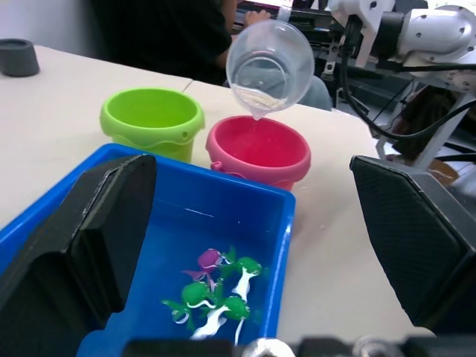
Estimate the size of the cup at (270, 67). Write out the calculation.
Actual size ≈ 9.9 cm
Edges: (249, 25), (290, 106)
Size in the image = √((290 - 249)² + (106 - 25)²) = 91 px
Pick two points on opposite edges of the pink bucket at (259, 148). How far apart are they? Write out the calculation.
Actual size ≈ 11.0 cm
Edges: (209, 135), (310, 163)
Size in the image = √((310 - 209)² + (163 - 135)²) = 105 px
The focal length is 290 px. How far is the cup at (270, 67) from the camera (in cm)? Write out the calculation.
Distance from the camera = focal length × actual size / size in the image = 290 × 9.9 / 91 = 31.5 cm
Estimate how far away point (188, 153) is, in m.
0.346
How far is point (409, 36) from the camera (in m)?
0.298
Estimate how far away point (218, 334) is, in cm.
21.9
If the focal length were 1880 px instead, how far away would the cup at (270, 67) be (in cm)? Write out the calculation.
Distance from the camera = focal length × actual size / size in the image = 1880 × 9.9 / 91 = 204.5 cm
